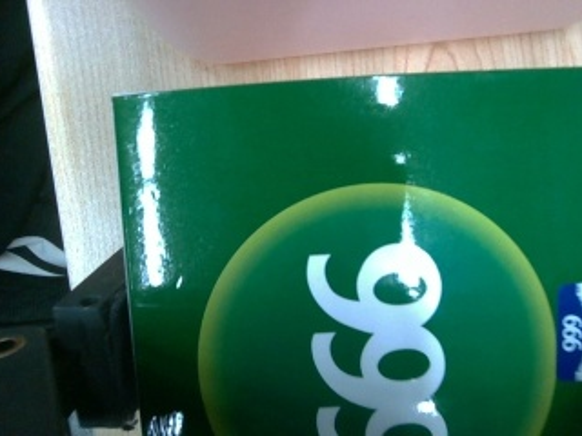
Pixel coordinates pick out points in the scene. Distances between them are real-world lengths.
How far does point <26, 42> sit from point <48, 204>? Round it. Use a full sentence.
The estimated distance from point <26, 42> to point <48, 204> is 10cm.
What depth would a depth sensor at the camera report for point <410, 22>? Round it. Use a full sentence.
The distance between the lens and point <410, 22> is 12cm.
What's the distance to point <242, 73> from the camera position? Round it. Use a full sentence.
The camera sees point <242, 73> at a depth of 14cm.
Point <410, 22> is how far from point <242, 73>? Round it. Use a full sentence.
Going straight from point <242, 73> to point <410, 22> covers 6cm.
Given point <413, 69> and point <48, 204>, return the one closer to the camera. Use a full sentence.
Of point <413, 69> and point <48, 204>, the one in front from the camera's view is point <413, 69>.
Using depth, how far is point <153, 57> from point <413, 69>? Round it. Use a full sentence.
Measured in 3D, the distance from point <153, 57> to point <413, 69> is 9cm.
